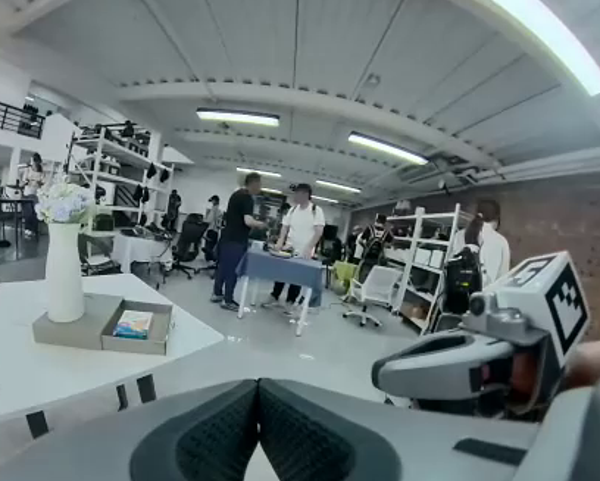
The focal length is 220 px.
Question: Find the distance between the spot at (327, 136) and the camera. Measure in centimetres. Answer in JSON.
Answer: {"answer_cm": 393.7}

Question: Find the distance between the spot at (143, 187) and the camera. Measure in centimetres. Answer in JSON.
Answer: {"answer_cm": 298.2}

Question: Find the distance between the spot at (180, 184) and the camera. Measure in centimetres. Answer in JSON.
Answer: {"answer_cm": 510.5}

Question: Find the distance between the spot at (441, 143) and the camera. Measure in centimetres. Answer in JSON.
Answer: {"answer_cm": 288.0}

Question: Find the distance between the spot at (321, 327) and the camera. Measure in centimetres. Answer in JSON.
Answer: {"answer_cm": 267.3}

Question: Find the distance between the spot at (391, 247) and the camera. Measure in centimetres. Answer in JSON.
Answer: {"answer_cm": 495.6}

